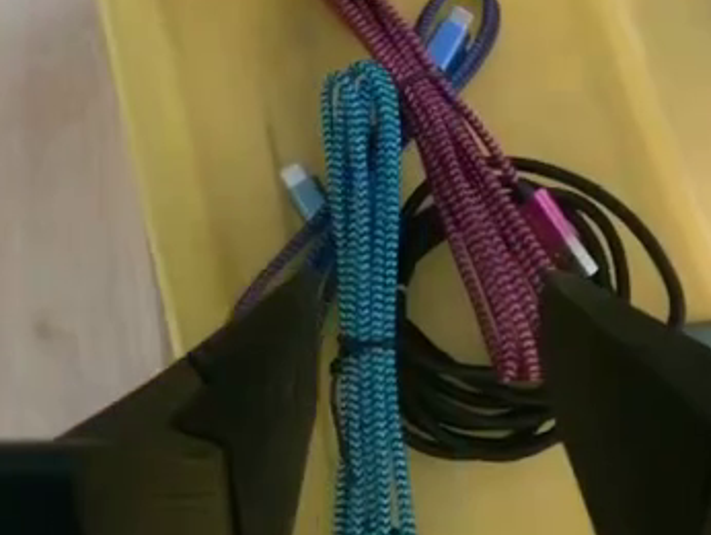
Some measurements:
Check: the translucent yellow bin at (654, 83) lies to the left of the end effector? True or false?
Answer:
False
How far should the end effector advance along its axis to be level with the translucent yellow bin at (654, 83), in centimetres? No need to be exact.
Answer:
About 15 centimetres, forward only.
